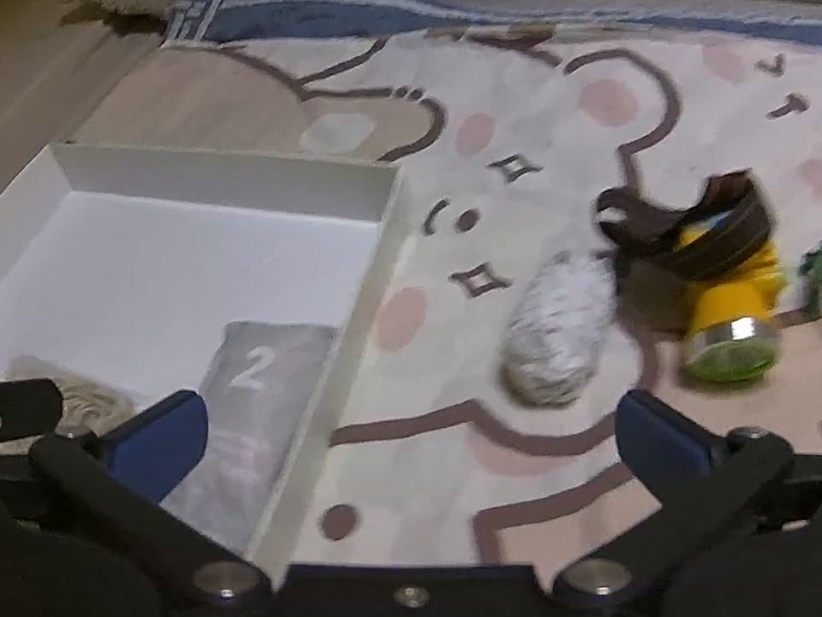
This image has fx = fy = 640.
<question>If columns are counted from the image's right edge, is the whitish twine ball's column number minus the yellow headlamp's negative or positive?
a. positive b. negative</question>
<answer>a</answer>
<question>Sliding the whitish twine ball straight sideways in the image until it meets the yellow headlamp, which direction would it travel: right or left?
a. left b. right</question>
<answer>b</answer>
